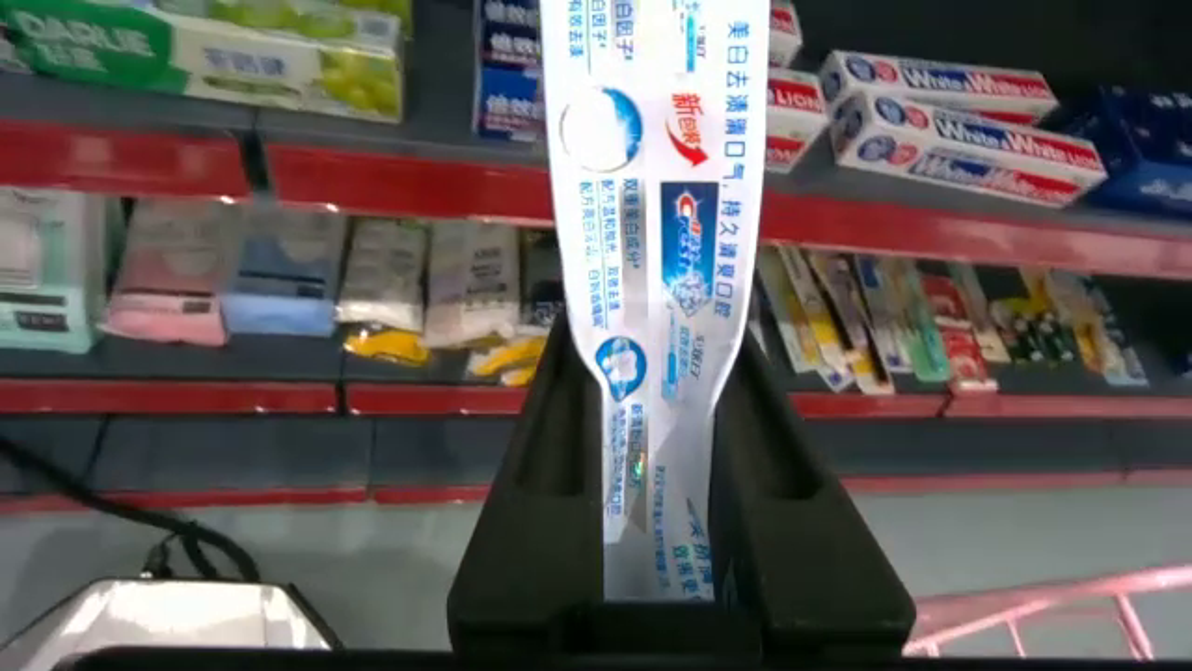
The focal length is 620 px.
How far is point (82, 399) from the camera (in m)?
0.704
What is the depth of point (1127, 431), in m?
1.379
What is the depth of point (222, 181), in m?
0.370
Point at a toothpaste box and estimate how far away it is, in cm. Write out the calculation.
Pixel: (937, 146)
Endpoints: (960, 187), (975, 116)
Size in the image = √((975 − 960)² + (187 − 116)²) = 73 px
Actual size ≈ 5.3 cm
Distance from the camera = focal length × actual size ÷ size in the image = 620 × 5.3 ÷ 73 = 45.0 cm
